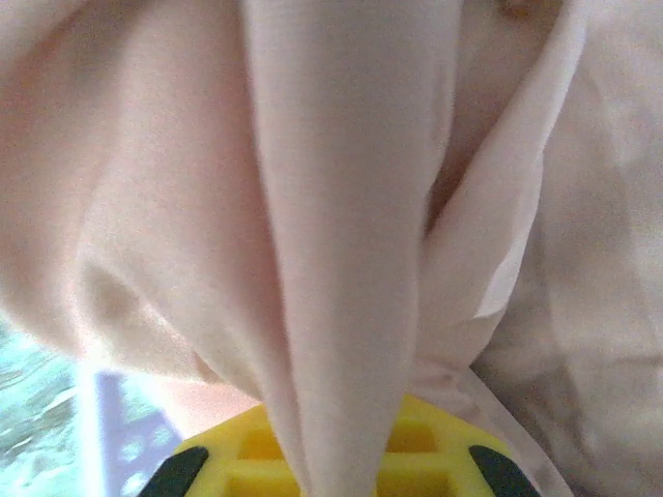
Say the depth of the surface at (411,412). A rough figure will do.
Its depth is about 7 centimeters.
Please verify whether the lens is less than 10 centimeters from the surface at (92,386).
no
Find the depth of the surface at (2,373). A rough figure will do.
32 centimeters from the camera.
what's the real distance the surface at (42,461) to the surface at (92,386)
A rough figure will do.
Close to 21 centimeters.
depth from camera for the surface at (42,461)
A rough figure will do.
That's 30 centimeters.
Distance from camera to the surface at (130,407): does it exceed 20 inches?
no
